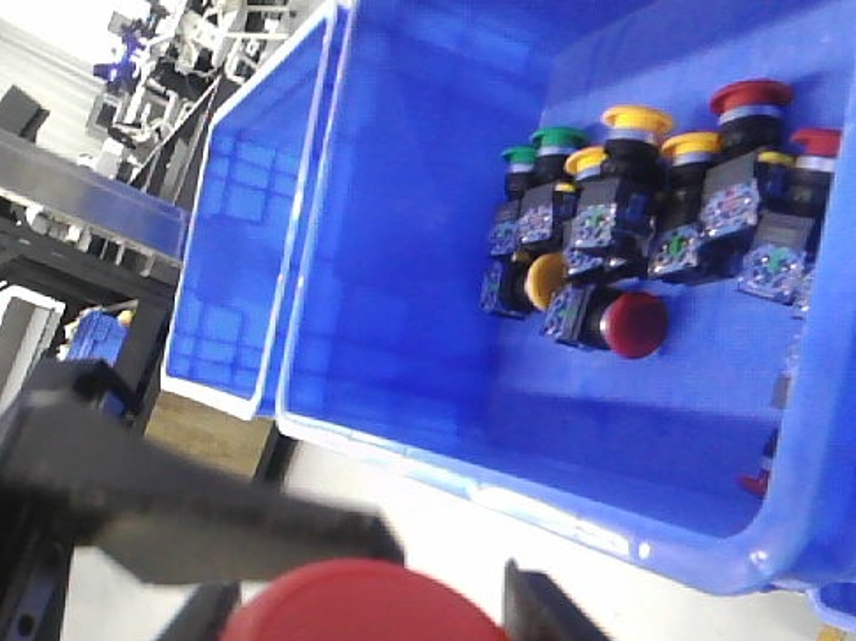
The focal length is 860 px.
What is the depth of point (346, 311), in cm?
59.6
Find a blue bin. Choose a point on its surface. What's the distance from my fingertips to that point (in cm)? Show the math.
Where the fingertips would meet: at (373, 640), depth ≈ 11.7 cm
Blue bin: at (269, 131), depth ≈ 93.6 cm
Ahead = object depth − fingertip depth = 93.6 − 11.7 = 81.9 cm
Right of the fingertips ≈ -10.8 cm
Down from the fingertips ≈ -32.7 cm
Distance = √(ahead² + right² + down²) = √(81.9² + (-10.8)² + (-32.7)²) = 88.8 cm
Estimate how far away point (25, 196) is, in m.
0.95
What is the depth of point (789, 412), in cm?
22.1
